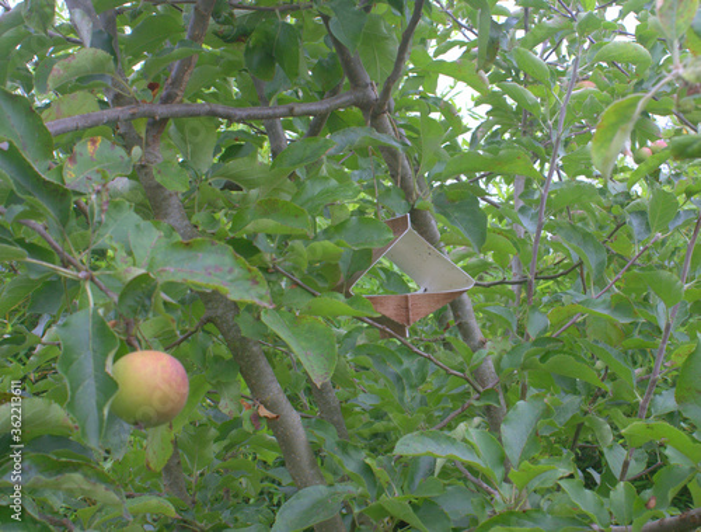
- the unripe green apple at (149, 388) distance from viewpoint: 28.4 inches
- the spot at pixel (449, 212) distance from viewpoint: 41.3 inches
- the insect trap distance from viewpoint: 41.5 inches
- the twig at (203, 111) distance from viewpoint: 37.9 inches
- the green leaf at (87, 369) distance from viewpoint: 27.2 inches
